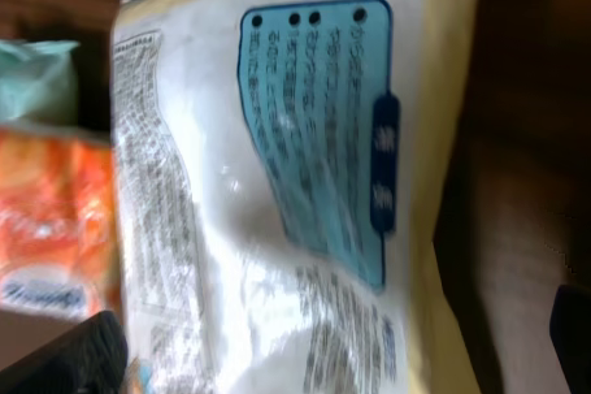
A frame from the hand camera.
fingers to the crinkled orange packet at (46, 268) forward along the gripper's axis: 6 cm
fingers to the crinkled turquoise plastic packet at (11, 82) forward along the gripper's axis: 10 cm
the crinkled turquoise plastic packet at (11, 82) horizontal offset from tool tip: left: 13 cm
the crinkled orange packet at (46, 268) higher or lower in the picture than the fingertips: higher
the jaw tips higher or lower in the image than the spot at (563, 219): lower
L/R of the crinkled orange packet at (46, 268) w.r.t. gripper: left
